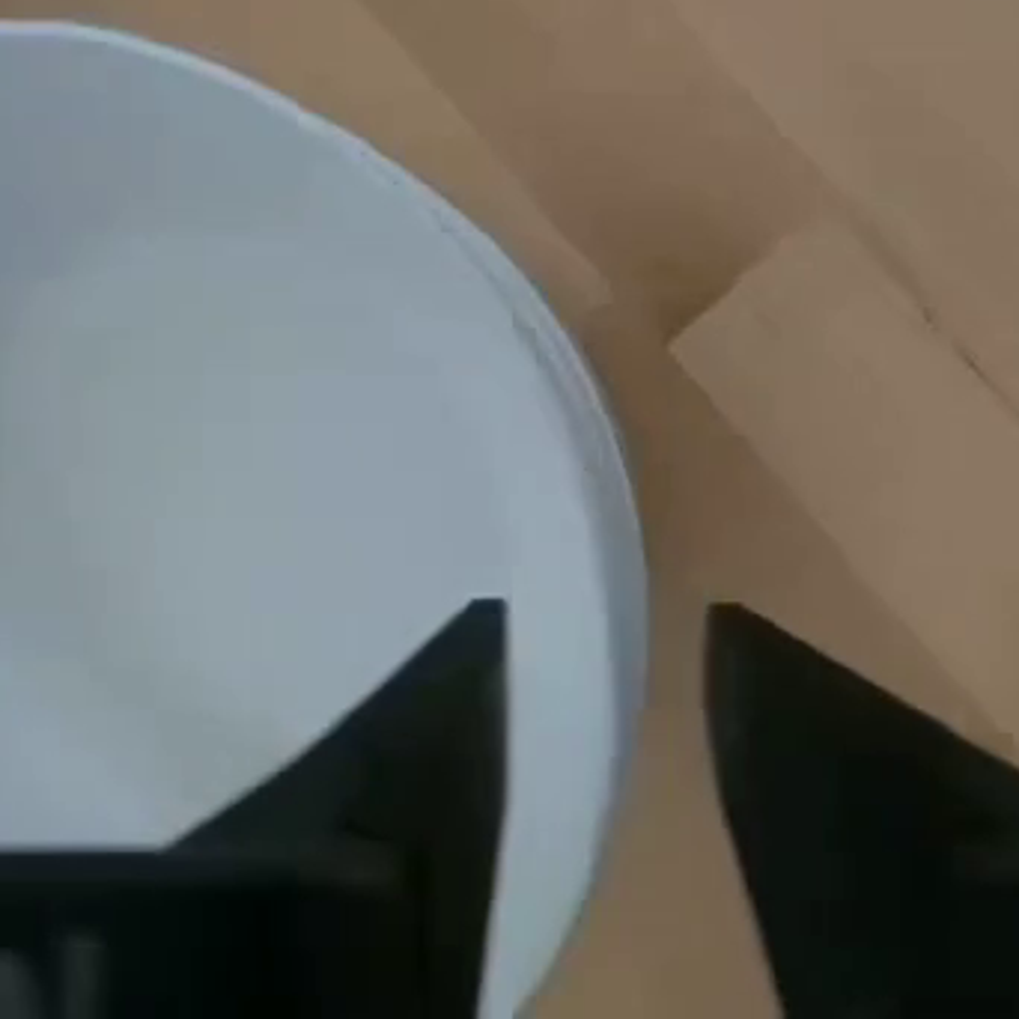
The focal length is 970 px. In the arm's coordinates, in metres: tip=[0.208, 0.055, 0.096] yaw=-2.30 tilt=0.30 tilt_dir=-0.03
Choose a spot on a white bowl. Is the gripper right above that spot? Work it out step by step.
White bowl: pixel (96, 412)
Where the gripper would land: (681, 510)
Offset right in the image ≈ -0.091 m
Offset up in the image ≈ 0.025 m
Image right, in the arm's axes = (cos(yaw), sin(yaw)) = (cos(-2.30), sin(-2.30)) = (-0.666, -0.746)
Image up, in the arm's axes = (-sin(yaw), cos(yaw)) = (0.746, -0.666)
Move = offset right × image right + offset up × image up = -0.091 × (-0.666, -0.746) + 0.025 × (0.746, -0.666) = (0.079, 0.051) m
Target = tip + move = (0.208, 0.055) + (0.079, 0.051) = (0.287, 0.106) m
Distance to move = √(0.079² + 0.051²) = 0.094 m
Lined up (within 0.02 m)? 0.094 ≥ 0.02, so no
